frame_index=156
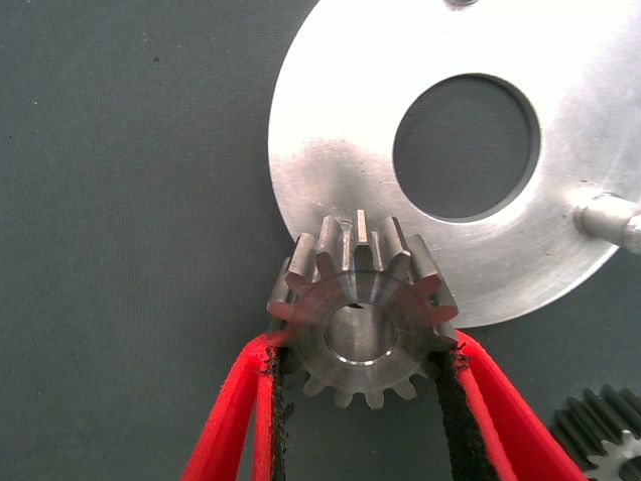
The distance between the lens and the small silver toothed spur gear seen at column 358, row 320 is 0.09 meters.
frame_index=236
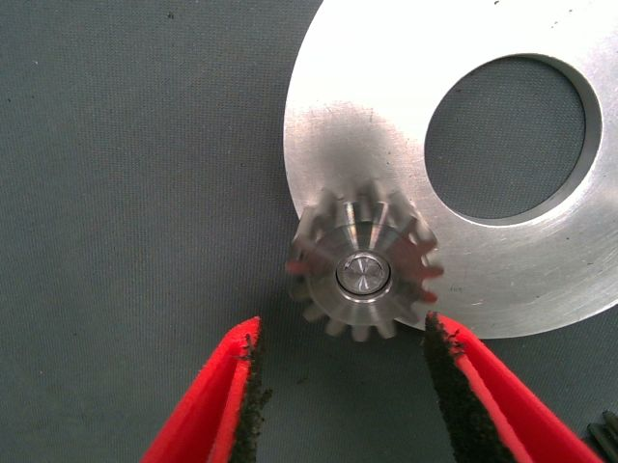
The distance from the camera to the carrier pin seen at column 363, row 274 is 0.10 meters.
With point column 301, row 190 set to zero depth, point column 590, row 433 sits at 0.03 meters.
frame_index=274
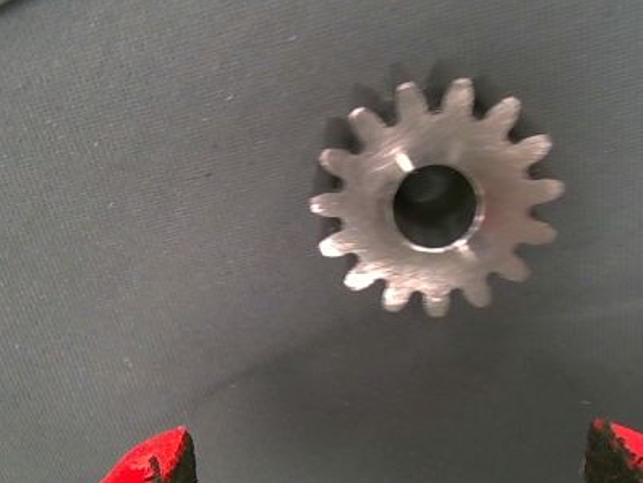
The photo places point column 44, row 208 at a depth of 0.13 meters.
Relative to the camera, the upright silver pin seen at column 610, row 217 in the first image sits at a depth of 0.12 meters.
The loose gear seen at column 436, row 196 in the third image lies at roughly 0.12 meters from the camera.
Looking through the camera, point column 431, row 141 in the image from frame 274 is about 0.10 meters away.
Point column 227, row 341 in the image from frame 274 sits 0.14 meters from the camera.
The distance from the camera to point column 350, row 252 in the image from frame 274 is 0.11 meters.
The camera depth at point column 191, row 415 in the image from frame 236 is 0.06 meters.
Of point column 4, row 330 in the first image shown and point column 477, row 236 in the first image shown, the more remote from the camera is point column 4, row 330 in the first image shown.
